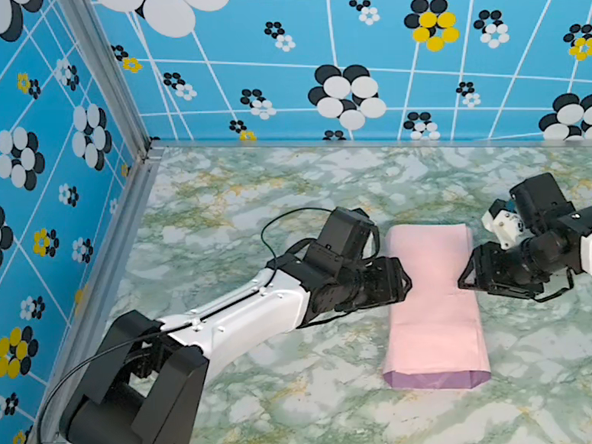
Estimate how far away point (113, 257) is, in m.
1.084
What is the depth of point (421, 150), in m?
1.222
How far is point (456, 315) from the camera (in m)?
0.895
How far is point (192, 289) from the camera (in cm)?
100.5
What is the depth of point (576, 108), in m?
1.201
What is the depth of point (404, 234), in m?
0.989
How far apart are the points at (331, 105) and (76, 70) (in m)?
0.485
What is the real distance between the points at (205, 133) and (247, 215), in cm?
26.0
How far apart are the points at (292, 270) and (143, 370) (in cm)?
19.9
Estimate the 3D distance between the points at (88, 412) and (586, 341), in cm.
76.1
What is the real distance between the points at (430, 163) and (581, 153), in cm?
32.8
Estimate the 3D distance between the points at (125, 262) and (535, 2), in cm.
89.6
